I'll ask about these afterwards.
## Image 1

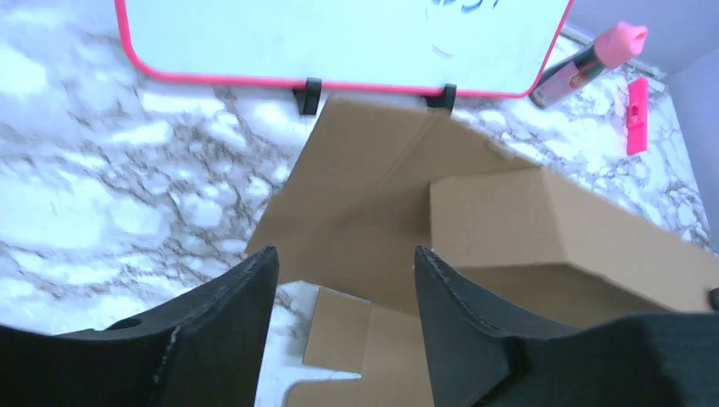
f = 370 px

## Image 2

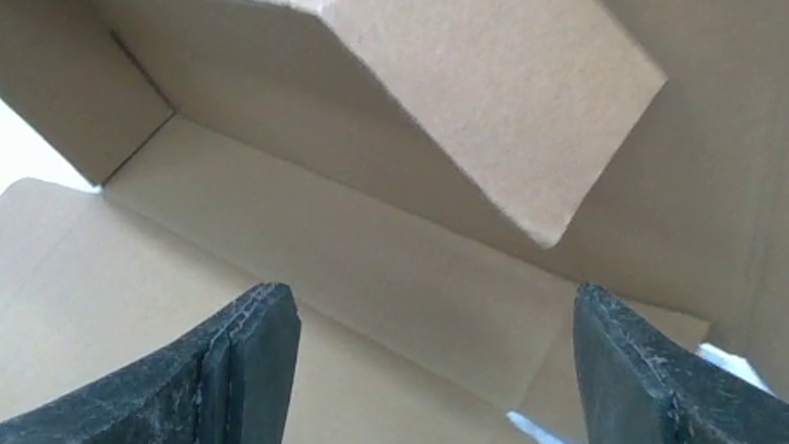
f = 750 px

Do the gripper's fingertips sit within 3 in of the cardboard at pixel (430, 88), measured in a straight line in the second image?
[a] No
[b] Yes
[b] Yes

